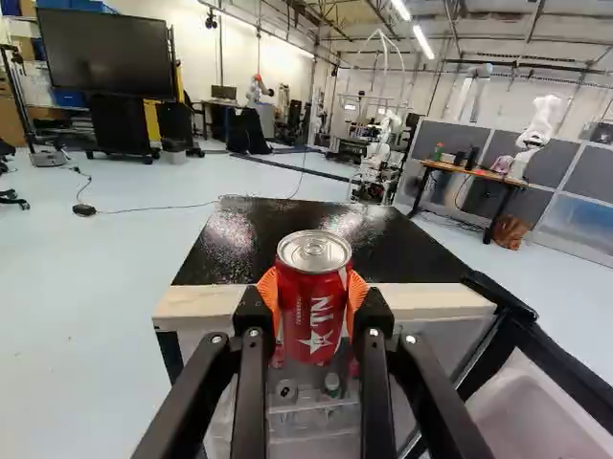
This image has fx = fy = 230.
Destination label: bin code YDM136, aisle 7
Operator: Give an estimate of the distance between the red drink can at pixel (x=313, y=330) and pixel (x=368, y=248).
Robot: 0.9 ft
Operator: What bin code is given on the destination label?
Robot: The bin code is YDM136.
Operator: Please tell me the depth of pixel (x=376, y=189) as seen from the camera.
Robot: 9.9 ft
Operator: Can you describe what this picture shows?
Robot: Your gripper is holding a red can in front of a dark-topped table, in a large workshop with robot arms and a big screen in the background.
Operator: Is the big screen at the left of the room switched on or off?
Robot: It looks switched off.
Operator: From this vantage point, how far off is the red drink can at pixel (x=313, y=330)?
Robot: 0.6 ft
Operator: Is pixel (x=550, y=258) or is pixel (x=99, y=138) the farther one from the camera?
Robot: pixel (x=99, y=138)
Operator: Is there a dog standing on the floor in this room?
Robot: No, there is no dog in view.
